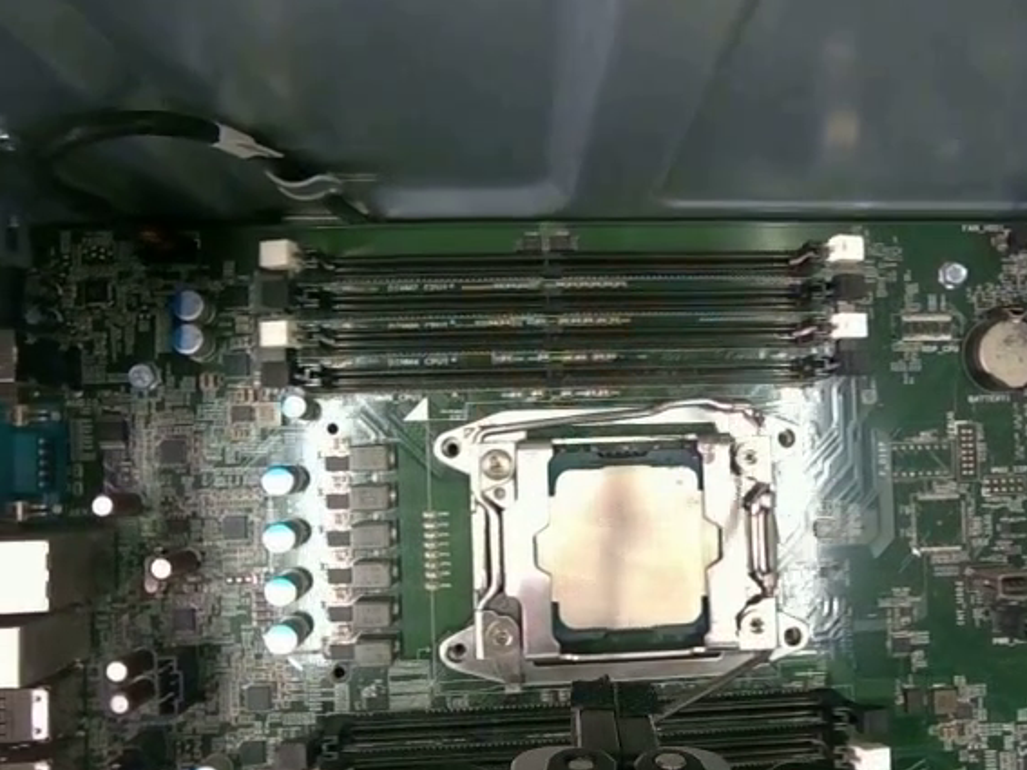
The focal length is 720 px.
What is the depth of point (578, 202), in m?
0.195
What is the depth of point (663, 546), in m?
0.196
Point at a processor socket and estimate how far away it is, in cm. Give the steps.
Location: (625, 546)
Opposite edges: (473, 551), (769, 534)
Span in the image = sqrt((769 - 473)^2 + (551 - 534)^2) = 296 px
True span ≈ 8.3 cm
Depth = focal length * true span / span in the image = 720 * 8.3 / 296 = 20.2 cm
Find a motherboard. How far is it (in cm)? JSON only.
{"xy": [395, 482], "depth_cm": 19.9}
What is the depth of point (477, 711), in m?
0.198
